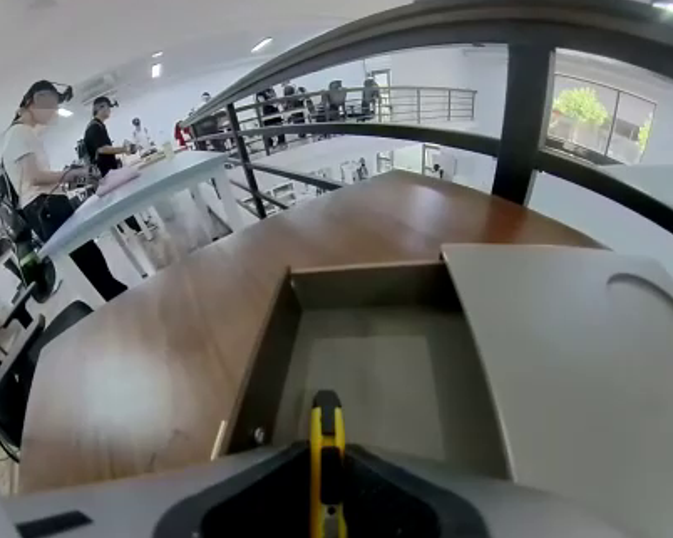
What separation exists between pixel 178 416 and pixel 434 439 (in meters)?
0.16

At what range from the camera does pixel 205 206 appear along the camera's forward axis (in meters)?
3.20

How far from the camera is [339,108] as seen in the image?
15.652ft

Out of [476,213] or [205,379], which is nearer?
[205,379]

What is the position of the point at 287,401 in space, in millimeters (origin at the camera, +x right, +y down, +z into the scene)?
(-30, 78, 135)

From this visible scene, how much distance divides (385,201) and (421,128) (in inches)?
10.85

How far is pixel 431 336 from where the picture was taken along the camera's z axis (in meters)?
0.15

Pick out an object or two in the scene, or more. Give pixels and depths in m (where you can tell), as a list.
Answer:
- grey box [611, 398]
- wooden table [136, 381]: 0.159 m

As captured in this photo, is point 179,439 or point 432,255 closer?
point 179,439

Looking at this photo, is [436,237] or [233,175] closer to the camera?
[436,237]

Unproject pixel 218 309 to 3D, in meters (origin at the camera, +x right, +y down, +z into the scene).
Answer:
(-0.106, 0.033, 0.214)

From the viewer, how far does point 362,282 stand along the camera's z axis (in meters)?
0.17

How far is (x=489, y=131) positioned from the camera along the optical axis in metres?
5.50

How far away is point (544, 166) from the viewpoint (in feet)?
1.05

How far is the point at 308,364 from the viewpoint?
153 mm

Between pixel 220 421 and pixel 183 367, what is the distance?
0.202 feet

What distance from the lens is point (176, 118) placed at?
13.393 ft

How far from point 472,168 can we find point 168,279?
22.508 ft
